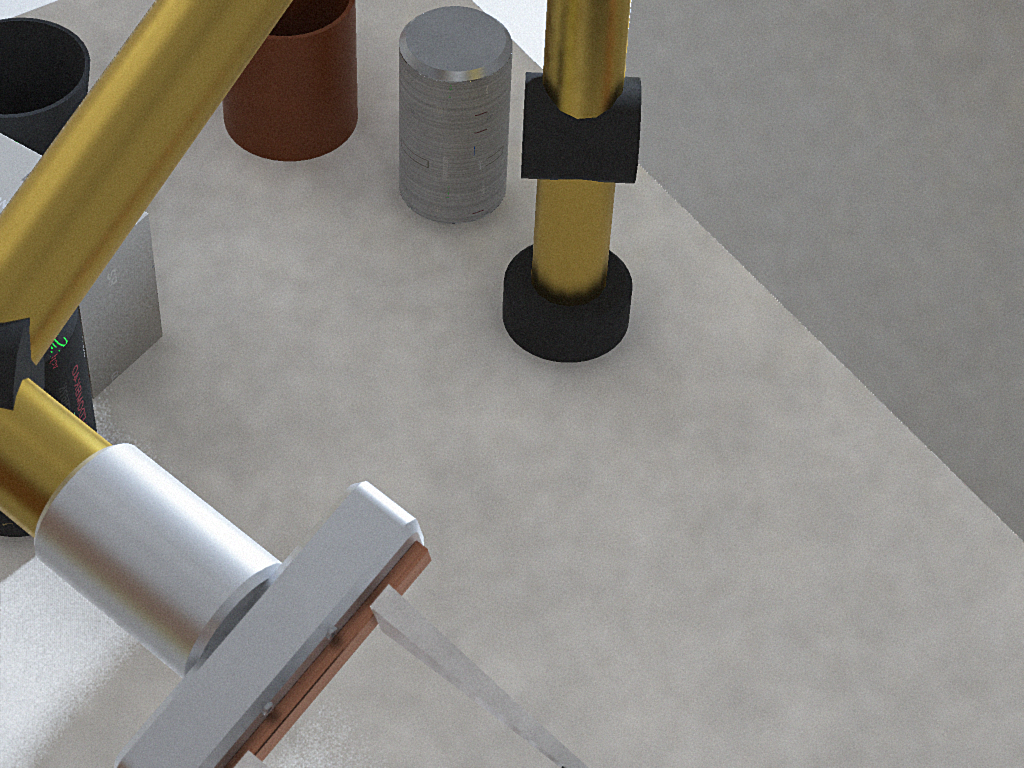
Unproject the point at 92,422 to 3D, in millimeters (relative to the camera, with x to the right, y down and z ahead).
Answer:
(-222, 20, 1218)

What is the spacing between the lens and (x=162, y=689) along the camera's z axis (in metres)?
1.173

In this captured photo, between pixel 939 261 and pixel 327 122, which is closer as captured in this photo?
pixel 327 122

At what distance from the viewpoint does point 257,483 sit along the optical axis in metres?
1.263

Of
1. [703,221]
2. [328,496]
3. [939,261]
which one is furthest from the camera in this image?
[703,221]

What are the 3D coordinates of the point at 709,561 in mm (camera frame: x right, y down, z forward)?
(106, 96, 1239)

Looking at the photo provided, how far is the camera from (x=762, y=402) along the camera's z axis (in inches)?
51.79

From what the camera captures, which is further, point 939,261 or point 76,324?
point 939,261

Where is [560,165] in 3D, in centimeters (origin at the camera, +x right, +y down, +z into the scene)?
(2.6, -11.6, 122.1)

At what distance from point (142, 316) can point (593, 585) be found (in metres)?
0.302

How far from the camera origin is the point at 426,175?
4.500 ft

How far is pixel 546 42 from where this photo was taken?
47.31 inches

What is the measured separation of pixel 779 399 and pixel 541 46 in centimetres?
155.8

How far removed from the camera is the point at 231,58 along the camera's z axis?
90.0 cm

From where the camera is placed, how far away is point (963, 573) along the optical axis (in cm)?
124.0

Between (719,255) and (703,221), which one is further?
(703,221)

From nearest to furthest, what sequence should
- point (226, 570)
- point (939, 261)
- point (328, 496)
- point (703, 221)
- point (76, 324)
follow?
point (226, 570) → point (76, 324) → point (328, 496) → point (939, 261) → point (703, 221)

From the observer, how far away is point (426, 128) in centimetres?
134.3

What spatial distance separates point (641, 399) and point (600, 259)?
0.279 feet

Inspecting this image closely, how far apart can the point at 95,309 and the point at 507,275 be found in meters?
0.238

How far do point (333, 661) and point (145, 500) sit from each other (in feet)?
0.287

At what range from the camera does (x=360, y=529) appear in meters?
0.807

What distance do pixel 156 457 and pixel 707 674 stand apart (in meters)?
0.328
